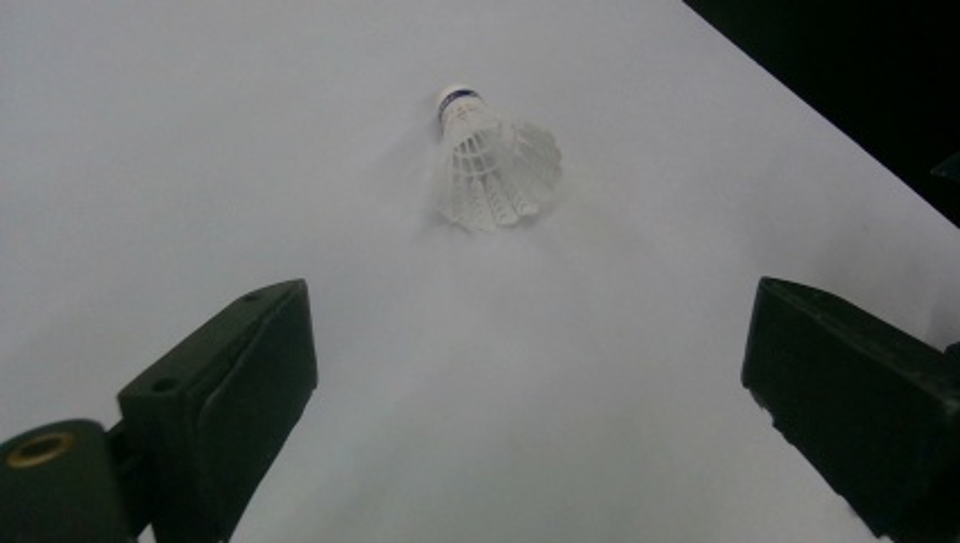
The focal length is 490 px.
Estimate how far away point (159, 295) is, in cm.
19.1
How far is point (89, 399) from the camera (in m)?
0.169
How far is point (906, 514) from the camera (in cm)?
6.2
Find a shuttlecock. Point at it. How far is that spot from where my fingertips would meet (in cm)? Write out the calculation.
Where the fingertips would meet: pixel (522, 304), depth ≈ 11.4 cm
Shuttlecock: pixel (492, 170), depth ≈ 26.7 cm
Ahead = object depth - fingertip depth = 26.7 - 11.4 = 15.3 cm
Right of the fingertips ≈ -0.3 cm
Down from the fingertips ≈ -6.2 cm
Straight-line distance = sqrt(ahead^2 + right^2 + down^2) = sqrt(15.3^2 + (-0.3)^2 + (-6.2)^2) = 16.5 cm
